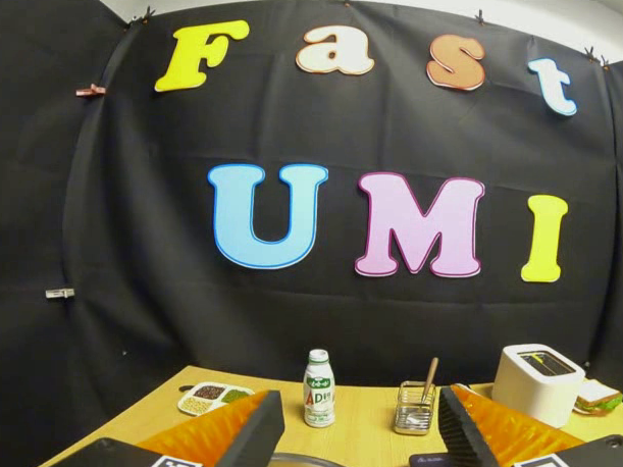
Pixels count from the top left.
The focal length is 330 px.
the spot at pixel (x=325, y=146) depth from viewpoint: 33.2 in
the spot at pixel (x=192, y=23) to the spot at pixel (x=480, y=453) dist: 52.8 in
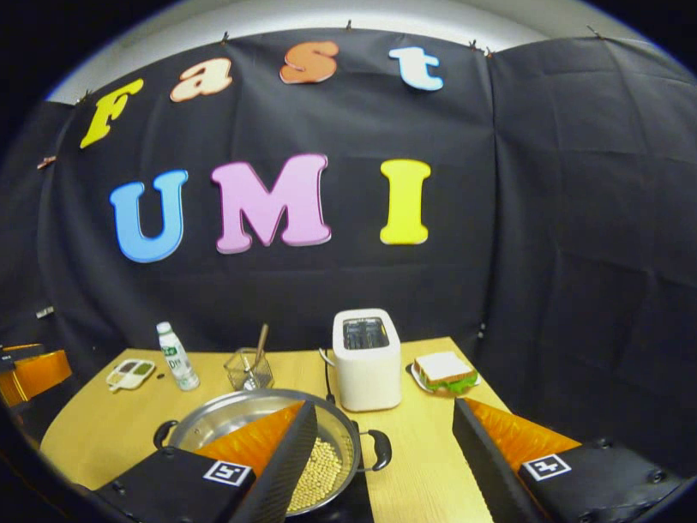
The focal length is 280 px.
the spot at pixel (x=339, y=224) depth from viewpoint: 35.5 in
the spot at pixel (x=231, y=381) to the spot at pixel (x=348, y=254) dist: 22.7 in
